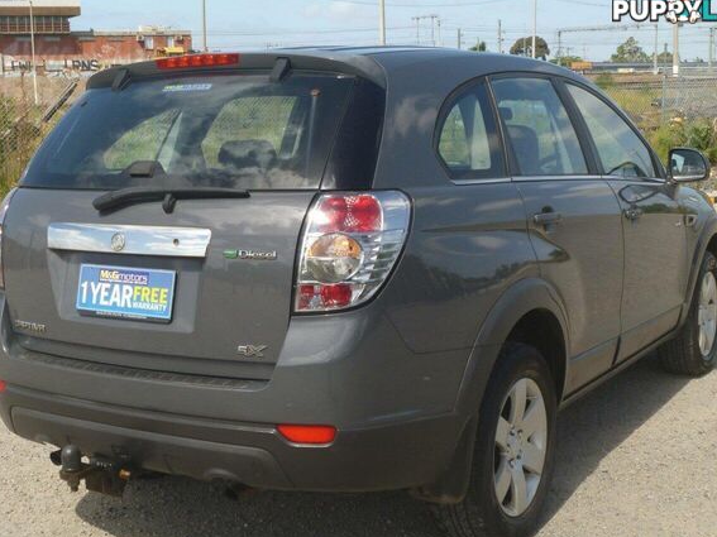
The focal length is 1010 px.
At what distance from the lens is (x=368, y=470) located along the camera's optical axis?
3192mm

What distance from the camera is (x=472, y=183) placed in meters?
3.66

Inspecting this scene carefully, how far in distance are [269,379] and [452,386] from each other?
63 centimetres

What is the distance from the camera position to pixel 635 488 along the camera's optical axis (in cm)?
444

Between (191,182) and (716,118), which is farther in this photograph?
(716,118)

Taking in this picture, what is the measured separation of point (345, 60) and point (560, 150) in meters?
1.43

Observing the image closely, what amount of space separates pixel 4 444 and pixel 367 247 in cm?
281

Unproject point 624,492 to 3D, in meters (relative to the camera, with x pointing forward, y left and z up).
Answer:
(4.40, -1.16, -0.98)

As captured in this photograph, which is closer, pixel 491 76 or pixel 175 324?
pixel 175 324

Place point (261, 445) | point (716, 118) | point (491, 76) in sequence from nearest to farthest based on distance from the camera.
point (261, 445), point (491, 76), point (716, 118)

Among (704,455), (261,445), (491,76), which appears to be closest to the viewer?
(261,445)

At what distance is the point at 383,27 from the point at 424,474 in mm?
39656

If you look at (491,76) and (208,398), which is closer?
(208,398)

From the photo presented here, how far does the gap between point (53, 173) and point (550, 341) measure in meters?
2.05

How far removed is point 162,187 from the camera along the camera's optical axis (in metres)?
3.34

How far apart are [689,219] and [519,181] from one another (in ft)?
6.81

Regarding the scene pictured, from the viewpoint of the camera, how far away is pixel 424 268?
10.6ft

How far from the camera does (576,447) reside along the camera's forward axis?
4973mm

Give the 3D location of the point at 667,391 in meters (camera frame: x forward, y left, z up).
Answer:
(5.97, -1.83, -0.73)

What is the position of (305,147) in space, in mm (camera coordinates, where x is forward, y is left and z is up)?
(3248, 171, 391)

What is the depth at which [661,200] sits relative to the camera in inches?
209

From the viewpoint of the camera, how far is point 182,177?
11.0ft

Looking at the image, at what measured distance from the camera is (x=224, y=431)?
3152 millimetres
